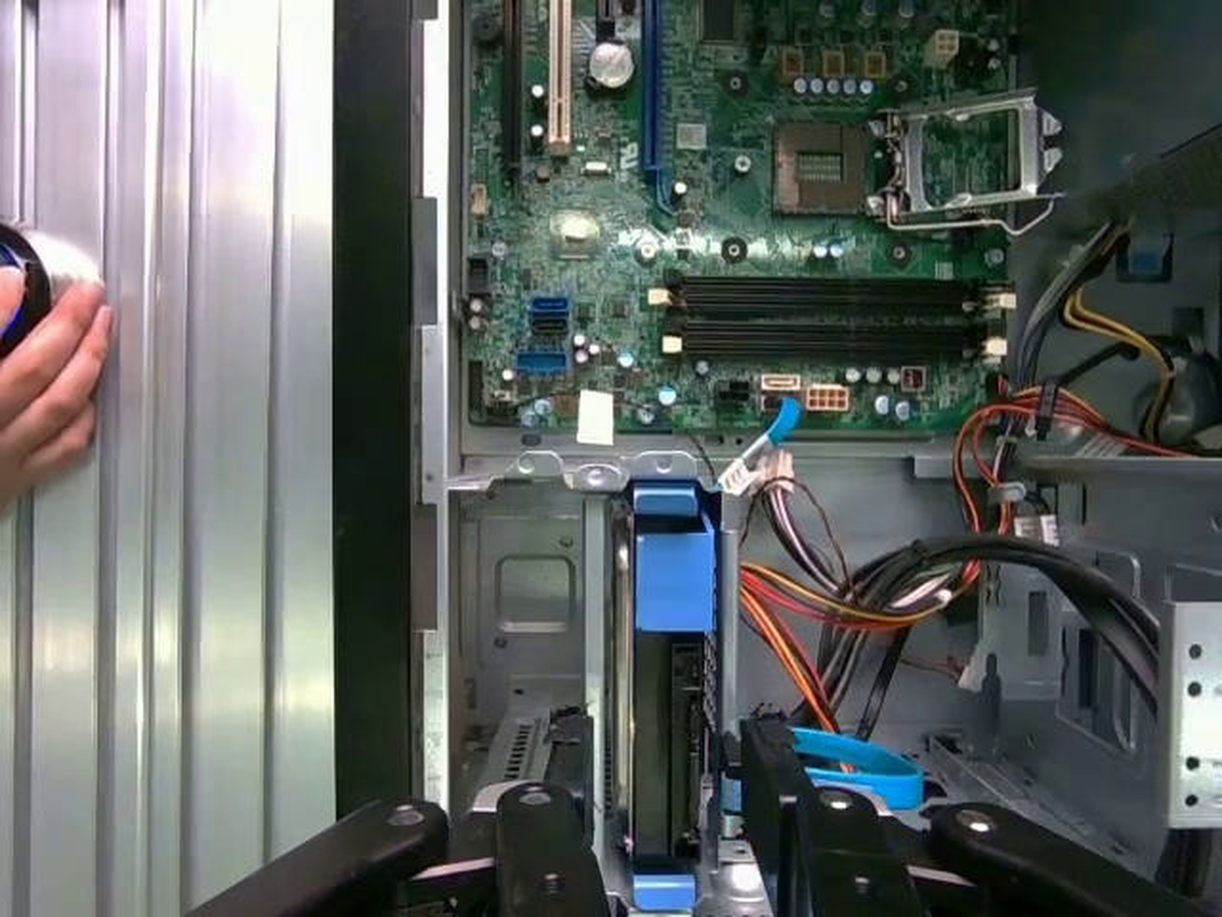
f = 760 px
Question: If the processor chip seen at [821, 157] were pushed a little toward the right edge of the frame, would it get farther from the centre?
(A) no
(B) yes
Answer: B

Question: Which half of a non-mirrored copy of this photo contains the processor chip seen at [821, 157], left or right?
(A) left
(B) right
Answer: B

